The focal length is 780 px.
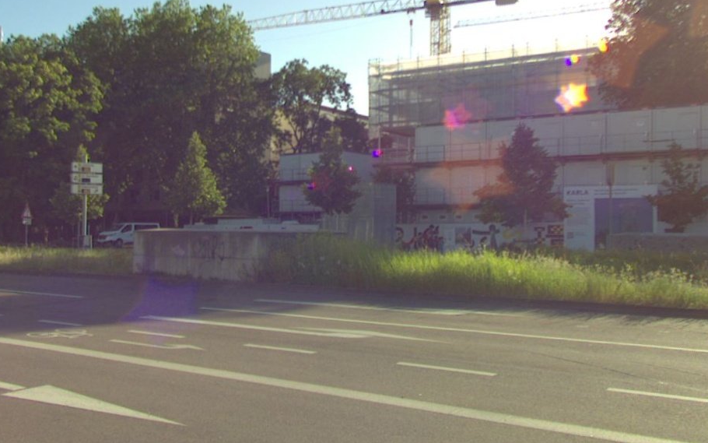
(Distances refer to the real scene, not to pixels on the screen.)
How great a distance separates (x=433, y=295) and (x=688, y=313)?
3902 mm

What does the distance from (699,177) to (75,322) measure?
39.7m

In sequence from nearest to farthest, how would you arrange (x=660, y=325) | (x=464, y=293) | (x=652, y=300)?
1. (x=660, y=325)
2. (x=652, y=300)
3. (x=464, y=293)

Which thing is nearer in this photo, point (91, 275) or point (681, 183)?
point (91, 275)

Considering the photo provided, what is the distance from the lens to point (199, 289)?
16.2 meters

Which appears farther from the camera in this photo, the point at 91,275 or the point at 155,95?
the point at 155,95

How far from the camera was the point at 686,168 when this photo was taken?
4417cm

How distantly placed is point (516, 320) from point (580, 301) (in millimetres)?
1843

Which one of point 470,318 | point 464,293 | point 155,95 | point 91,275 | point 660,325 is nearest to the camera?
point 660,325

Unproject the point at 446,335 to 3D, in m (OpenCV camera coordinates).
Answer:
(1.10, 1.38, 9.97)

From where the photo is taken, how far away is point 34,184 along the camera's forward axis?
6315 cm

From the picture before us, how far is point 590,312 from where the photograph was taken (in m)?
12.4

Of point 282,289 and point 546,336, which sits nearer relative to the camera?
point 546,336

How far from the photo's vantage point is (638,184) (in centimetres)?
4861

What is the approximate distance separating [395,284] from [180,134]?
6547 centimetres

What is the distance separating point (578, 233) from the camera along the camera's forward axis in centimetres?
4850

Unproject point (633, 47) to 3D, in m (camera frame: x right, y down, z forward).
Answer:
(20.96, -12.89, 63.33)

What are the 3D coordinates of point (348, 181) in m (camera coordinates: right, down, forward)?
(-0.31, -1.78, 35.53)

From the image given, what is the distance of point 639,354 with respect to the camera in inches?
338

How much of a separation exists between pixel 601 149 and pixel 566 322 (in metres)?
40.6

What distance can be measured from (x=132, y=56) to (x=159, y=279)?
6445 centimetres

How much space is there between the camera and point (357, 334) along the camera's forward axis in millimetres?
9982

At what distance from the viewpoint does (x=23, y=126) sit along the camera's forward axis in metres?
55.9
